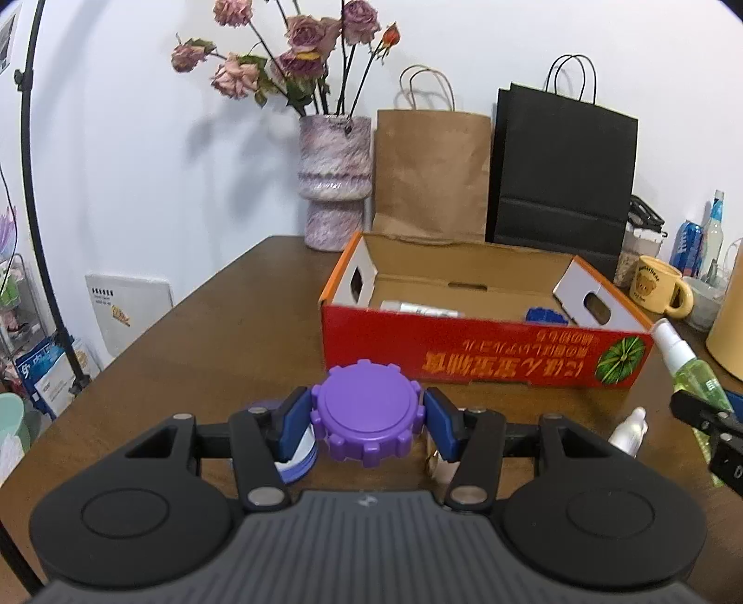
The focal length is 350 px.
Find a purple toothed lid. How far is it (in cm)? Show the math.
Pixel: (367, 412)
Opposite edges: (313, 403), (421, 423)
Apparent size = √((421 − 313)² + (423 − 403)²) = 110 px
True size ≈ 4.5 cm
Depth = focal length × true size / apparent size = 350 × 4.5 / 110 = 14.3 cm
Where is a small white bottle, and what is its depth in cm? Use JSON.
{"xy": [629, 430], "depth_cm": 20.2}
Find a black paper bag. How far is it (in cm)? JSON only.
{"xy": [562, 172], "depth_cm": 47.6}
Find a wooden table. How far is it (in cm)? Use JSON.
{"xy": [209, 353], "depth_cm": 32.5}
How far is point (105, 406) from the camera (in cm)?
23.8
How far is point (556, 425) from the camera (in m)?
0.089
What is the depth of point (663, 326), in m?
0.182
